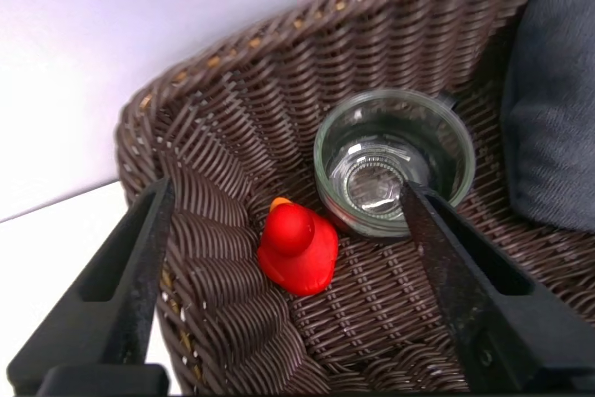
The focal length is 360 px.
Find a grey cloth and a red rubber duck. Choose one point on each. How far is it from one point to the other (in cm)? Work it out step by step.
Grey cloth: pixel (559, 107), depth: about 16.9 cm
Red rubber duck: pixel (297, 252), depth: about 18.8 cm
Difference across the image: about 14.2 cm
Depth difference = 18.8 - 16.9 = 1.9 cm
Distance = sqrt(difference across the image^2 + depth difference^2) = sqrt(14.2^2 + 1.9^2) = 14.3 cm
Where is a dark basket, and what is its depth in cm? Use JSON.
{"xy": [218, 127], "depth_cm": 19.1}
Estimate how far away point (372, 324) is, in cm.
20.5
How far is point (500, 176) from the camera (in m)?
0.216
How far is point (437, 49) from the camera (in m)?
0.195
